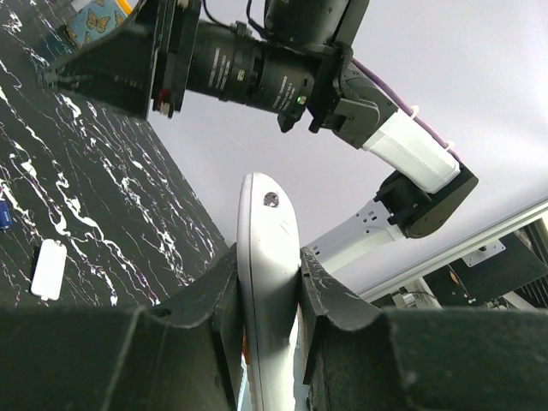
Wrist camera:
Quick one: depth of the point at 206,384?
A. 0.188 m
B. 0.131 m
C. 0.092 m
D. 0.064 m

D

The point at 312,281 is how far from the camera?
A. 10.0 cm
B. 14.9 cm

A

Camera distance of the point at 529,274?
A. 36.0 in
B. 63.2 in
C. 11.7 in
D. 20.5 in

A

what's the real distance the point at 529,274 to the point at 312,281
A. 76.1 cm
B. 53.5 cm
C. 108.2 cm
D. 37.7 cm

C

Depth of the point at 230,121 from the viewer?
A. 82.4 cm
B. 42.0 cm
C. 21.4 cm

A

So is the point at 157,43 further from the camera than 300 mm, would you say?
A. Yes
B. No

B

